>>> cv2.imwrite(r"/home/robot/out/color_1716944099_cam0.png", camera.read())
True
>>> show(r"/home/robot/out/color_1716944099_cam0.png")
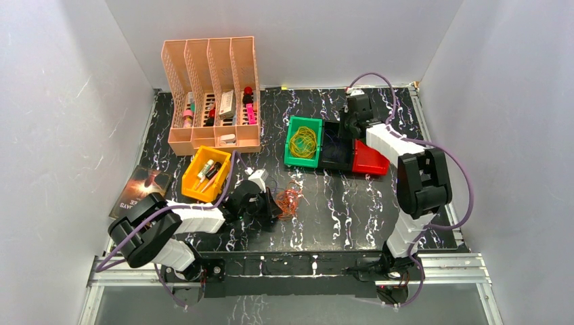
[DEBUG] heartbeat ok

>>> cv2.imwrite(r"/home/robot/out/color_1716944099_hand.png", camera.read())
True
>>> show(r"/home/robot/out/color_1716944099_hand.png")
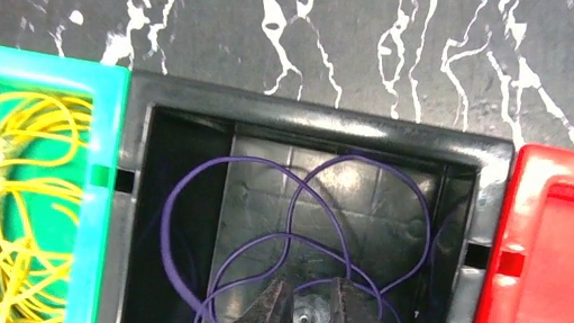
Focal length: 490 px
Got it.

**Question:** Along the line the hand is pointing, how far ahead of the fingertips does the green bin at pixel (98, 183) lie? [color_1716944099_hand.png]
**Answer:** 31 mm

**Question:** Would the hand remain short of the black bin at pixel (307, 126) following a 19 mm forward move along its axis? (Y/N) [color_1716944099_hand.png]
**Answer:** Y

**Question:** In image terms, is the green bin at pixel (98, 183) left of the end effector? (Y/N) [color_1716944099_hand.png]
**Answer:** Y

